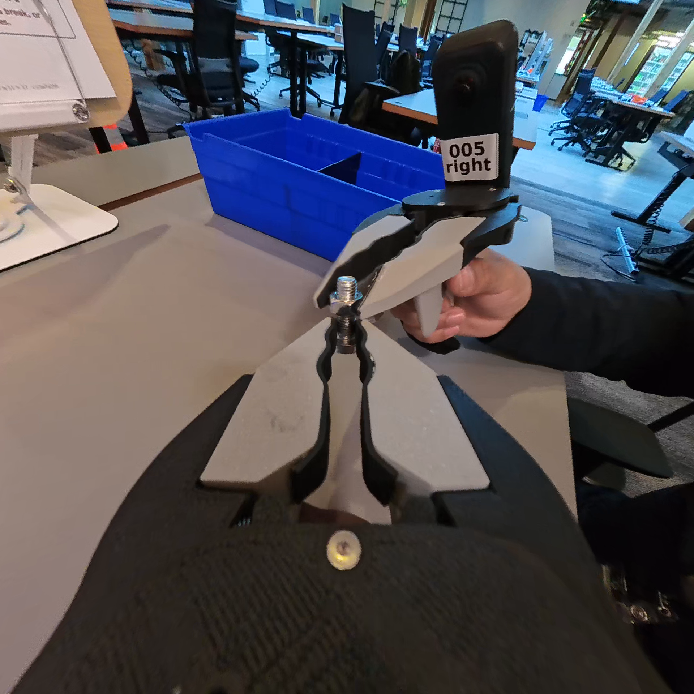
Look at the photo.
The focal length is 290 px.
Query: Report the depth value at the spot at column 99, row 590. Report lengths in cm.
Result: ~4.8 cm
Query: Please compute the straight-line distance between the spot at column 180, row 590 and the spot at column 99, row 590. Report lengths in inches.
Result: ~0.6 in
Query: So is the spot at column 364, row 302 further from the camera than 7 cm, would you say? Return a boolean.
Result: true
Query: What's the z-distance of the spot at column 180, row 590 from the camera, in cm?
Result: ~4.5 cm
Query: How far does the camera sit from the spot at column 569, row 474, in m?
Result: ~0.229 m
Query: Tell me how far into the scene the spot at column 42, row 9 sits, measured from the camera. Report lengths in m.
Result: ~0.235 m
